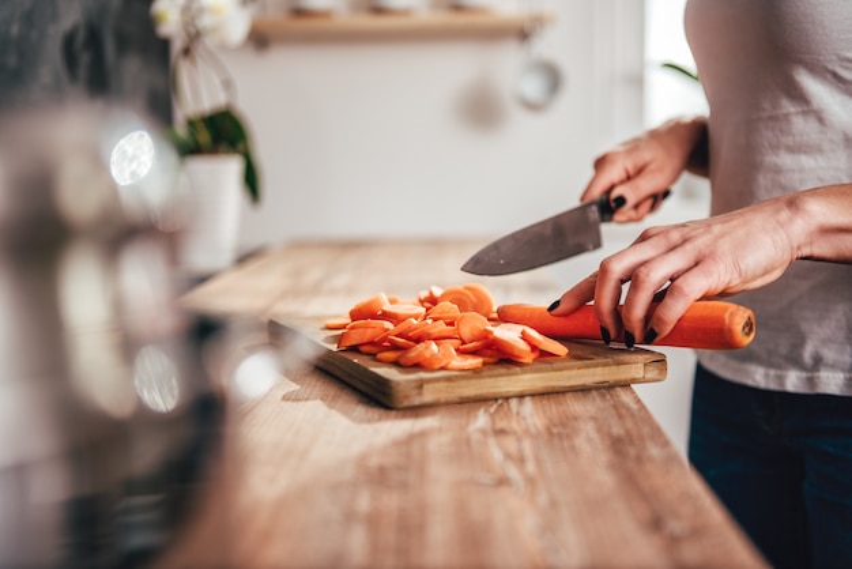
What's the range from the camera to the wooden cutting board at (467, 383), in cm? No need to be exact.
86 cm

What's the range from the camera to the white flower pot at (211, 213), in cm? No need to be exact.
171 cm

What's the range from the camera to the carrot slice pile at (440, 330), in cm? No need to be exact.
91 cm

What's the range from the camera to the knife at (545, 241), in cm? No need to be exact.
109 cm

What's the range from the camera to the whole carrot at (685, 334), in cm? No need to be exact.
89 cm

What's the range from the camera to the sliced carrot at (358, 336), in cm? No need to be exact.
94 cm

